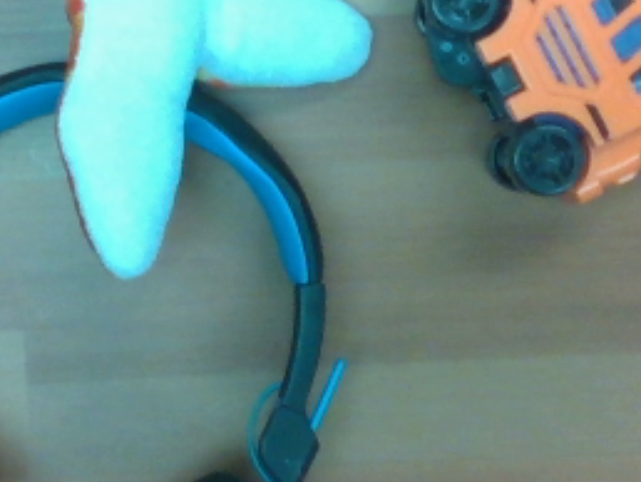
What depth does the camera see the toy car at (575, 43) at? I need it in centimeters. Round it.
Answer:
38 centimetres
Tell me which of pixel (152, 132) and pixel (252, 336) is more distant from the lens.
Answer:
Pixel (252, 336)
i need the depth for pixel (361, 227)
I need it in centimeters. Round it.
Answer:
43 centimetres
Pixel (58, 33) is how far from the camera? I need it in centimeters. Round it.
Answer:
43 centimetres
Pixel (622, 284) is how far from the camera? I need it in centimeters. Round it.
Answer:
44 centimetres
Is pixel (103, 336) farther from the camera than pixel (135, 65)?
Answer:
Yes
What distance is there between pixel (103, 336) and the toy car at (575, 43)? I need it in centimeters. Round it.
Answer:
16 centimetres
